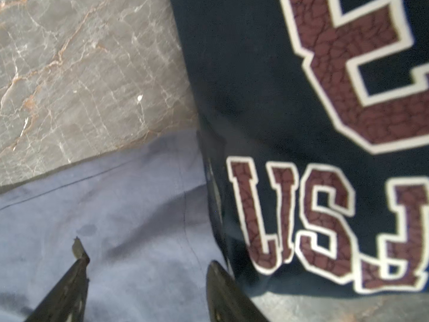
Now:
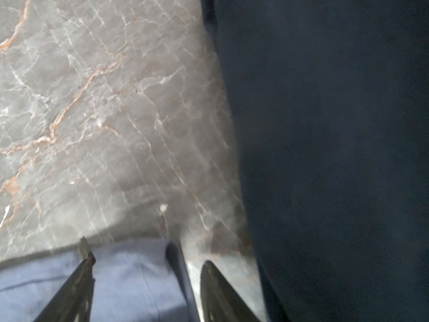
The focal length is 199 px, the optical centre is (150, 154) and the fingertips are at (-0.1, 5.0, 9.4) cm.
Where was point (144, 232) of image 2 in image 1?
[127, 118]
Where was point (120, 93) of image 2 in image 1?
[108, 22]
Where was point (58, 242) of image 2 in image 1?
[65, 138]
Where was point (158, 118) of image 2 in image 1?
[134, 35]
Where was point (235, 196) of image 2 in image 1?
[186, 81]
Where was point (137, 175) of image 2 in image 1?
[121, 78]
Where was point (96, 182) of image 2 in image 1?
[92, 88]
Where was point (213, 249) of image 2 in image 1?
[174, 121]
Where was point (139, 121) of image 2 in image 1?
[121, 39]
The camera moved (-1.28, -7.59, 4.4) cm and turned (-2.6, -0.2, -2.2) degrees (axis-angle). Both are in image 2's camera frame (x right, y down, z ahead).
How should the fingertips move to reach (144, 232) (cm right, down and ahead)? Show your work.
Match in image 1: (127, 118)
Lens distortion: small
With the camera's turn undone = (127, 118) rotated by (2.6, 0.2, 2.2) degrees = (129, 108)
Disparity in y = 108 - 232 = -124 px
Pixels from centre = 108 - 154 = -46 px
Depth = (focal length * move down - pixels from centre * move ahead) / disparity = (199 * (-7.59) - (-46) * 4.4) / (-124) = (-1510.41 - (-202.4)) / (-124) = -1308.01 / (-124) = 10.5 cm
Right of the camera ≈ -0.3 cm
Down from the camera ≈ 3.9 cm
From the fingertips = (right, down, depth) - fingertips = (-0.3, 3.9, 10.5) - (-0.1, 5.0, 9.4) = (-0.2, -1.1, 1.1) cm
Between the fingers? no
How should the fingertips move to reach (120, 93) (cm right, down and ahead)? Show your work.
Match in image 1: (108, 22)
Lens distortion: small, but non-square pixels can throw off triangulation
Depth ≈ 11.3 cm
Right of the camera ≈ -1.7 cm
Down from the camera ≈ -3.2 cm
From the fingertips = (right, down, depth) - fingertips = (-1.7, -3.2, 11.3) - (-0.1, 5.0, 9.4) = (-1.6, -8.2, 1.9) cm
Between the fingers? no
